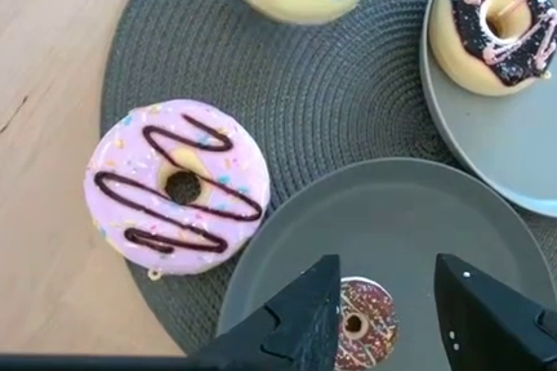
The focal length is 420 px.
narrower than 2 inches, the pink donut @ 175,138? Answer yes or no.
No.
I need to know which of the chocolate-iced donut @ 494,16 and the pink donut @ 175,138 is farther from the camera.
The chocolate-iced donut.
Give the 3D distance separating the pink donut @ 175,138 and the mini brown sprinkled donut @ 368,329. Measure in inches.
5.3 inches.
